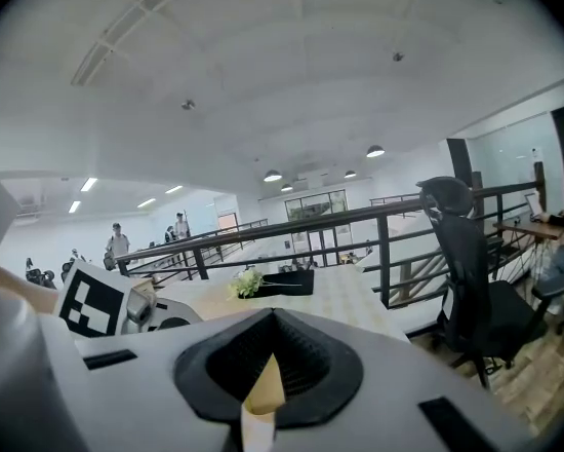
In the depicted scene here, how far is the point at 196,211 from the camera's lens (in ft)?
16.400

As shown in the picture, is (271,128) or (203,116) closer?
(203,116)

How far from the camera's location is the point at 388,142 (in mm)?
4281

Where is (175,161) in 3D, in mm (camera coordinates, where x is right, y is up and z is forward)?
(-2107, 1300, 2617)

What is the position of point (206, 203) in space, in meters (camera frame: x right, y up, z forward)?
(-2.634, 0.785, 5.091)

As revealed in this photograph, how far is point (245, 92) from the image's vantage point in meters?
2.482

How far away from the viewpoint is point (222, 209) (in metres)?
5.243

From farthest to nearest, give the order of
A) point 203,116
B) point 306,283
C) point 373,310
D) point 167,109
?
1. point 203,116
2. point 167,109
3. point 306,283
4. point 373,310

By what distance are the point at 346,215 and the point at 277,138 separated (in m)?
4.221

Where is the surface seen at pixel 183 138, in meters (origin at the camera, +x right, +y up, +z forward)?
(-2.064, 1.870, 2.693)

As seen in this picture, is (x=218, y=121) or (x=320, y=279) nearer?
(x=320, y=279)

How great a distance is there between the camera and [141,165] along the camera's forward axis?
1.898 meters

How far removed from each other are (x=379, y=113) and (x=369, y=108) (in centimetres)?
48.2

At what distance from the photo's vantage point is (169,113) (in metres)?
2.227

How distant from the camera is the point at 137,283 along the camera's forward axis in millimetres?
1068

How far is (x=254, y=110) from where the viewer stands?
303.5 centimetres

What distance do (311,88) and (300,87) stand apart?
9.14 inches

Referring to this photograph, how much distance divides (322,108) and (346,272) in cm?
412.5

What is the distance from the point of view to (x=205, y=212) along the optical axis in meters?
5.072

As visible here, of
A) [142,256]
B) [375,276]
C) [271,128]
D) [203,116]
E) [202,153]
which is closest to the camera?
[375,276]

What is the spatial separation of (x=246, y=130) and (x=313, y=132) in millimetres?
1980

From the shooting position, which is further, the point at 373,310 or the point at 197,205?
the point at 197,205

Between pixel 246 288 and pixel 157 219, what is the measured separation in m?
6.059
